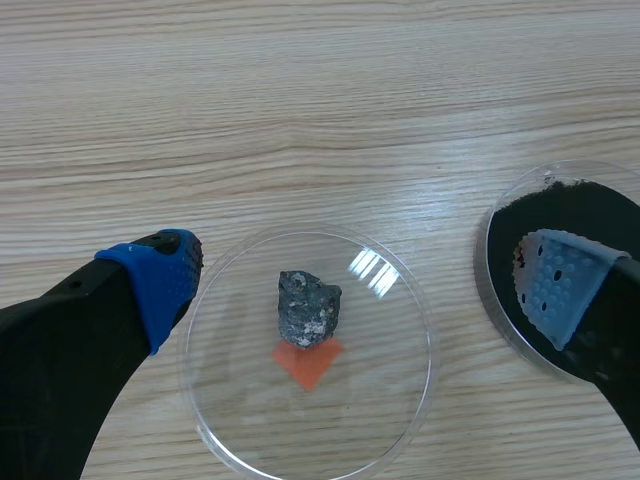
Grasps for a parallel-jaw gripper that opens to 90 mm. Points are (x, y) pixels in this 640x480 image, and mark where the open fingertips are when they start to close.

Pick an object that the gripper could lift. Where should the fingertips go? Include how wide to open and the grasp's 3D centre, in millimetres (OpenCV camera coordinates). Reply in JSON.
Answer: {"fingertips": [[252, 315], [367, 314]], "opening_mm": 44, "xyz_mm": [-5, 26, 151]}

